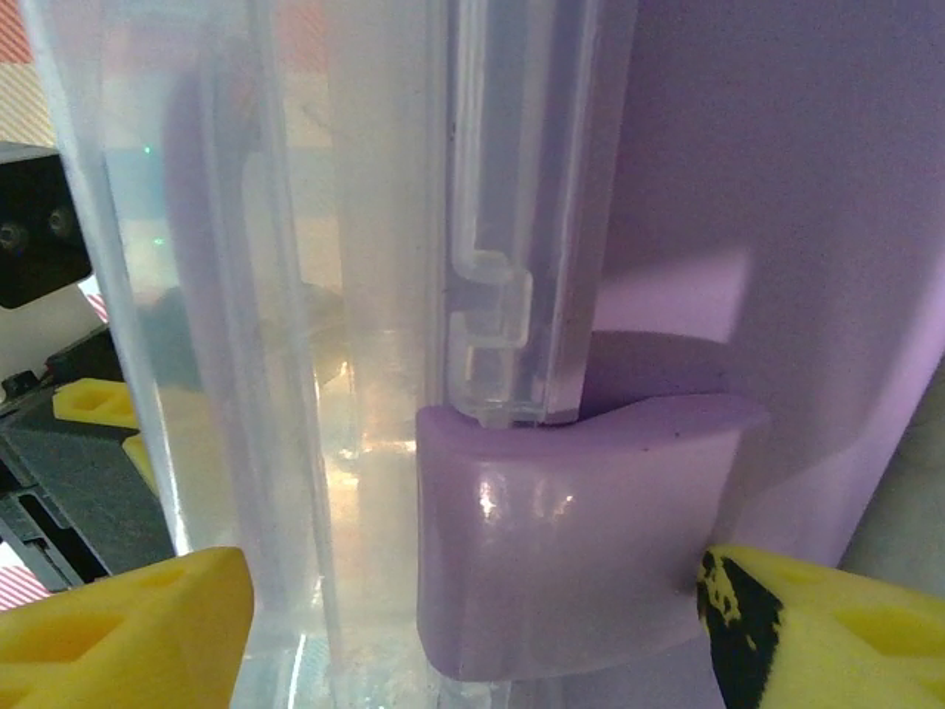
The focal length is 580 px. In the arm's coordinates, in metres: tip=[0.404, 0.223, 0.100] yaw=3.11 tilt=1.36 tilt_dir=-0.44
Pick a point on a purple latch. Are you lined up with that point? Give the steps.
Purple latch: pixel (569, 539)
Where the gripper would land if it went straight down: (761, 543)
Error right in the picture ≈ 0.013 m (as if seen from straight overhead; perspective puts the point's pixel left of the landing spot)
Error up in the picture ≈ 0.009 m
Picture right, in the arm's axes = (cos(yaw), sin(yaw)) = (cos(3.11), sin(3.11)) = (-1.000, 0.032)
Picture up, in the arm's axes = (-sin(yaw), cos(yaw)) = (-0.032, -1.000)
Move = error right · picture right + error up · picture up = 0.013 · (-1.000, 0.032) + 0.009 · (-0.032, -1.000) = (-0.013, -0.009) m
Goal = tip + move = (0.404, 0.223) + (-0.013, -0.009) = (0.391, 0.214) m
Distance to move = √((-0.013)² + (-0.009)²) = 0.016 m
Lined up (within 0.02 m)? 0.016 < 0.02, so yes
